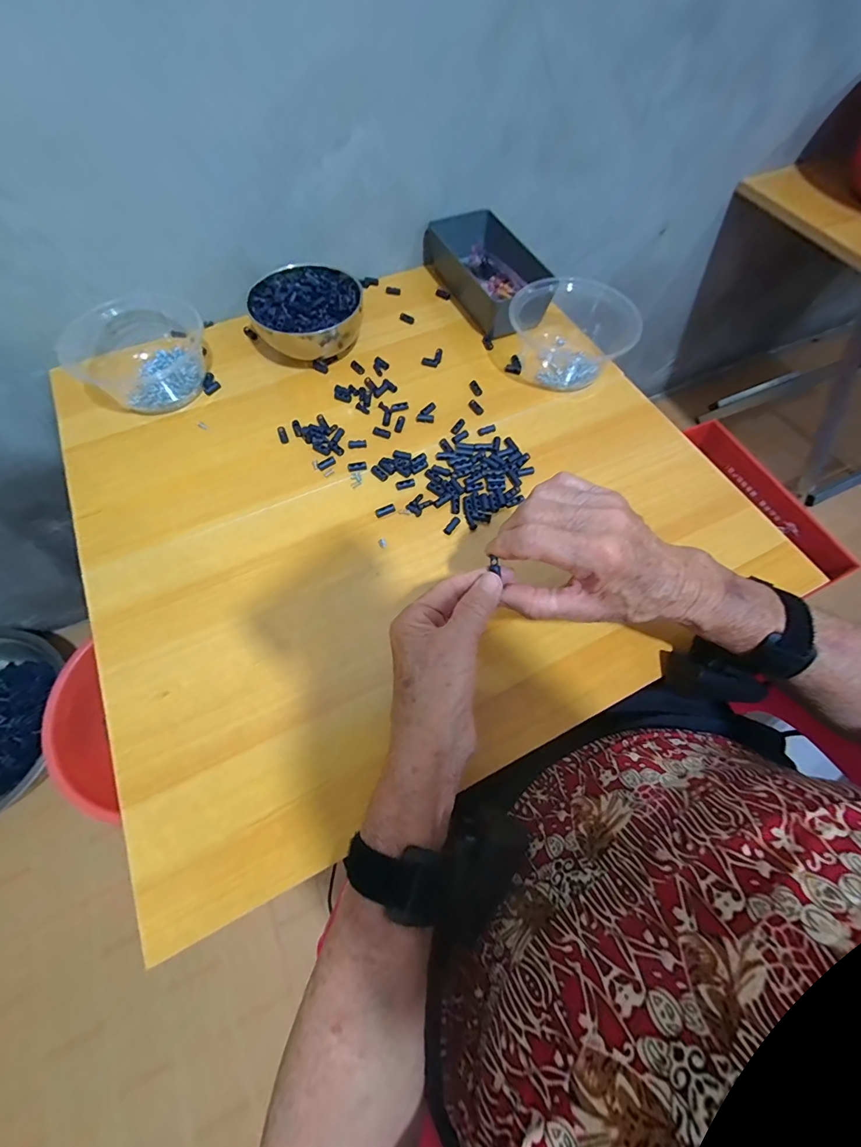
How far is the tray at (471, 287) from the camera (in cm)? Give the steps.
Edge pixels: (423, 240), (513, 329)
Real span ~ 16.1 cm
Span in the image = sqrt((513 - 423)**2 + (329 - 240)**2) = 127 px
Focal length ~ 420 px
Depth = focal length * real span / span in the image = 420 * 16.1 / 127 = 53.2 cm
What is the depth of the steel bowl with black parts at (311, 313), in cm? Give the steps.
Edge pixels: (246, 309), (362, 309)
Real span ~ 13.5 cm
Span in the image = 362 - 246 = 116 px
Depth = focal length * real span / span in the image = 420 * 13.5 / 116 = 48.9 cm
